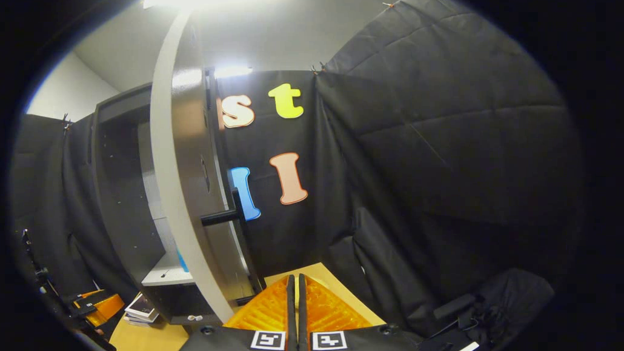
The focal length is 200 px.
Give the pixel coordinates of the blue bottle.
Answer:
(182, 260)

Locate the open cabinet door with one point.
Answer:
(174, 173)

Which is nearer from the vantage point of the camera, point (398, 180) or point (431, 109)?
point (431, 109)

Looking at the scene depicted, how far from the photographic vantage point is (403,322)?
70.8 centimetres

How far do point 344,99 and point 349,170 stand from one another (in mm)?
429

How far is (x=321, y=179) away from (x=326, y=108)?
18.97 inches

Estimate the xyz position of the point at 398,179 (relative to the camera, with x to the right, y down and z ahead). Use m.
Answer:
(0.350, 0.009, 0.726)

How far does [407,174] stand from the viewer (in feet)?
2.24

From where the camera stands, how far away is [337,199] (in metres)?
1.06

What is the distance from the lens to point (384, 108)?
0.70 m

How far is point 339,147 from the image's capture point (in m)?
1.07

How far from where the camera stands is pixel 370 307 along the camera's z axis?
36.99 inches

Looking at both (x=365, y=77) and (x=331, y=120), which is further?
(x=331, y=120)

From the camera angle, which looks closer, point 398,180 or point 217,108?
point 217,108

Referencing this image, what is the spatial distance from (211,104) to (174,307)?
2.256 feet

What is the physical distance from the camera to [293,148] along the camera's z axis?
105.1 centimetres

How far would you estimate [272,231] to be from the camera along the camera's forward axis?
0.95 meters

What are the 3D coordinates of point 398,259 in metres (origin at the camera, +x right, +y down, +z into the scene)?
(0.440, 0.453, 0.802)

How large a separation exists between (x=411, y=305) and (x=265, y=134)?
1288 millimetres

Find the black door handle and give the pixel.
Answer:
[223, 216]
